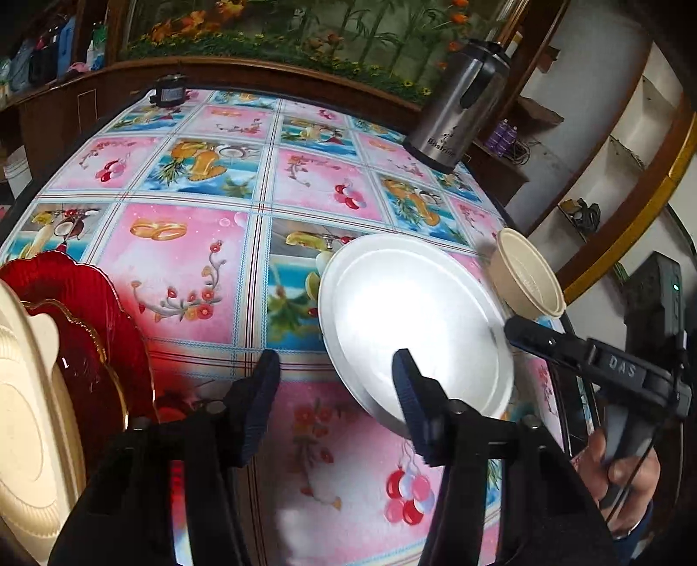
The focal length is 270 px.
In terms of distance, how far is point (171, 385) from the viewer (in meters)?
0.131

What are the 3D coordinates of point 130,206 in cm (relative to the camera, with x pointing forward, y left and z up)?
(19.1, 19.4, 7.5)

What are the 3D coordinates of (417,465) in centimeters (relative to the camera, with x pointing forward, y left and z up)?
(15.0, -5.7, -12.5)

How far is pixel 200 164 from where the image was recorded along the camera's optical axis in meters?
0.258

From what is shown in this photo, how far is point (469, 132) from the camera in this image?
1.402ft

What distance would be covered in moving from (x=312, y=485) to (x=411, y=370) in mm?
100

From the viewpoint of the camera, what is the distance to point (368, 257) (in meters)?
0.160

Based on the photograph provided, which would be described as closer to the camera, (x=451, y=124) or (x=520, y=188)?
(x=451, y=124)

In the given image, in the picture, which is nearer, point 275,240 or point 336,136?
point 275,240

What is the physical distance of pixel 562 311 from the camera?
260 millimetres

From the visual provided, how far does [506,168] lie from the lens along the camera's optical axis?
123.1 cm

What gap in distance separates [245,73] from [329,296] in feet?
3.980

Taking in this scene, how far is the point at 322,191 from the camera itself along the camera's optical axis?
29.6 cm

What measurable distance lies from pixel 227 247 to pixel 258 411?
15.6 cm

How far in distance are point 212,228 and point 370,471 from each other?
0.729 ft

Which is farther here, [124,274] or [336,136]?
[336,136]

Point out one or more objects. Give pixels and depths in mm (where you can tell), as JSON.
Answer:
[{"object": "red scalloped plate", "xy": [87, 331]}, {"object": "small dark jar", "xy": [167, 91], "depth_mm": 307}, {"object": "steel thermos", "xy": [461, 100], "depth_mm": 354}, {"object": "beige plate", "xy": [26, 435]}, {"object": "white plate", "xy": [414, 322], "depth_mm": 168}]

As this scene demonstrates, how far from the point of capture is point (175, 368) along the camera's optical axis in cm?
13.8
